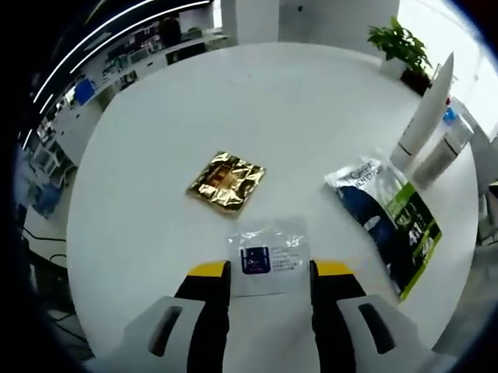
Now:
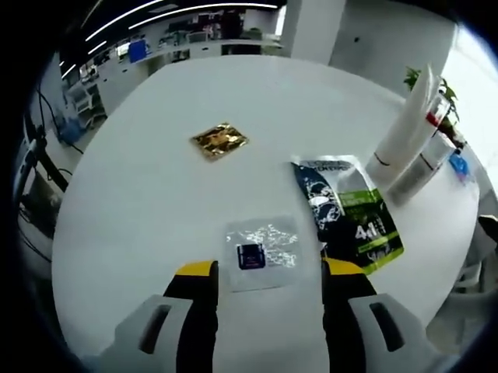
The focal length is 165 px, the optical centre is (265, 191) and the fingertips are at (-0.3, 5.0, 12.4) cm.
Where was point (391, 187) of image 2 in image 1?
[415, 173]
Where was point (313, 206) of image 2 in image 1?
[369, 229]
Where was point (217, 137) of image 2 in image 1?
[222, 179]
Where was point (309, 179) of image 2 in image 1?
[355, 200]
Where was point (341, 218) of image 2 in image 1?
[396, 232]
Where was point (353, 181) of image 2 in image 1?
[389, 183]
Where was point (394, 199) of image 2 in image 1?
[422, 185]
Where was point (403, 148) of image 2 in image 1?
[428, 136]
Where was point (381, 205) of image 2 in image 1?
[417, 198]
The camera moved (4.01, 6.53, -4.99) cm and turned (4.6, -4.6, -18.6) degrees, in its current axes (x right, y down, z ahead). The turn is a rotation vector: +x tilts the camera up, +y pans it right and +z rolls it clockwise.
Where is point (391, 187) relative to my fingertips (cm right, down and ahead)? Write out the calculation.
In image 1: (415, 173)
Lens distortion: too large to triangulate
Depth by eye ≈ 19.4 cm
Right of the camera ≈ 18.8 cm
Down from the camera ≈ -0.6 cm
From the fingertips = (right, down, depth) - fingertips = (18.8, -0.6, 19.4) - (-0.3, 5.0, 12.4) = (19.1, -5.6, 7.0) cm
Is that point where the fingertips would close? no
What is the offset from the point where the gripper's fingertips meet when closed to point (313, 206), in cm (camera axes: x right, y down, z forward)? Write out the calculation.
In image 1: (369, 229)
Lens distortion: too large to triangulate
Depth by eye ≈ 16.5 cm
Right of the camera ≈ 5.0 cm
Down from the camera ≈ 1.5 cm
From the fingertips = (right, down, depth) - fingertips = (5.0, 1.5, 16.5) - (-0.3, 5.0, 12.4) = (5.3, -3.5, 4.1) cm
Is that point where the fingertips would close? no
